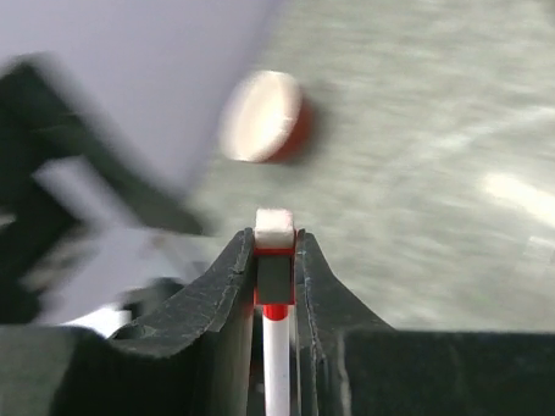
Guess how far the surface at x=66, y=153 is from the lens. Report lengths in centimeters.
About 24.1 centimeters from the camera.
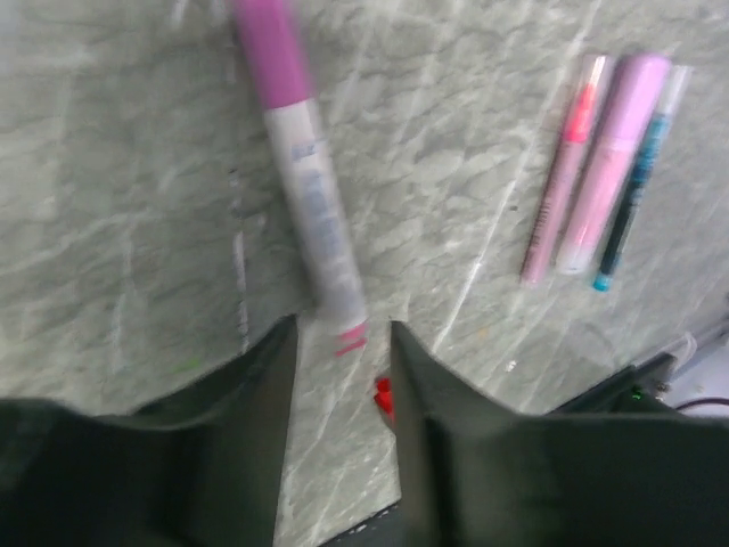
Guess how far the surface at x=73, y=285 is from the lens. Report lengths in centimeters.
About 12.4 centimeters from the camera.
